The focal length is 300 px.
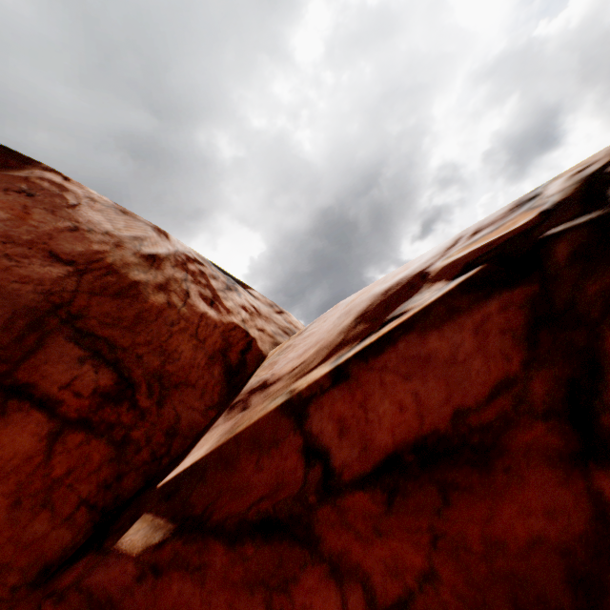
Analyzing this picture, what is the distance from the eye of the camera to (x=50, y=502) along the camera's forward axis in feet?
14.1

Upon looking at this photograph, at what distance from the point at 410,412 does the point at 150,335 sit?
490 cm

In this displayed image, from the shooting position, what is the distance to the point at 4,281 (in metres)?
4.57

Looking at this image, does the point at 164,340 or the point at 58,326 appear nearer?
the point at 58,326

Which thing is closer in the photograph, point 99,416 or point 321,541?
point 321,541

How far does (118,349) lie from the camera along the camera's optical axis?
527 centimetres

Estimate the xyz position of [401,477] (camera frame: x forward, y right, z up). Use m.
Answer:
(2.77, 0.88, -1.57)

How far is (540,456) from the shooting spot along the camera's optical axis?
92.0 inches

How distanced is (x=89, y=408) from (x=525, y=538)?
554cm

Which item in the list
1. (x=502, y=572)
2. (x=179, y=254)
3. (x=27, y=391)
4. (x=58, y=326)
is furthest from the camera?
(x=179, y=254)

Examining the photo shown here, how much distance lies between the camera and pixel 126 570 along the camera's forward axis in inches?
132

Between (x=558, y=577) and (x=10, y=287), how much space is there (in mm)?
6912

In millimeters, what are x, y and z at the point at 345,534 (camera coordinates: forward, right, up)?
(2787, 370, -2095)

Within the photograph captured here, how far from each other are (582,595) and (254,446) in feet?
10.0

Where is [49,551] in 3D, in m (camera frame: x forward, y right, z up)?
(4.22, -3.54, -3.41)

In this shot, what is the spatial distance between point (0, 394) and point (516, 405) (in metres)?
6.05

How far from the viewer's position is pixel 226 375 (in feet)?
21.7

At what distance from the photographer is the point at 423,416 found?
289 centimetres

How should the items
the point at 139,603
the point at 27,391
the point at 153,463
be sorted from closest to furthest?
1. the point at 139,603
2. the point at 27,391
3. the point at 153,463

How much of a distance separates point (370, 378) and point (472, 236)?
2.71 m

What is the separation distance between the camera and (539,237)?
2916 millimetres

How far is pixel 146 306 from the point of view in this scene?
5902mm

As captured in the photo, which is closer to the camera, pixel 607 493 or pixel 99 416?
pixel 607 493
